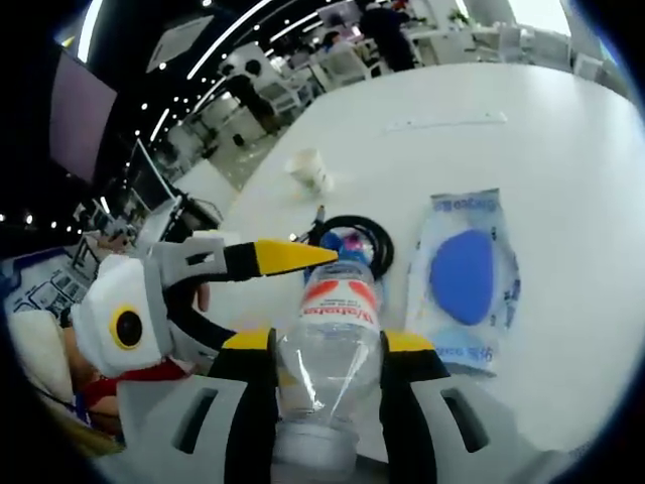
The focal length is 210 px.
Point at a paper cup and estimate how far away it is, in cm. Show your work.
Position in the image: (305, 165)
Edges: (294, 179), (324, 166)
Apparent size = √((324 − 294)² + (179 − 166)²) = 33 px
Real size ≈ 5.8 cm
Distance from the camera = focal length × real size / apparent size = 210 × 5.8 / 33 = 36.9 cm
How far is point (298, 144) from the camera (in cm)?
63.9
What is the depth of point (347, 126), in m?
0.56
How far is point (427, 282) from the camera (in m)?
0.21
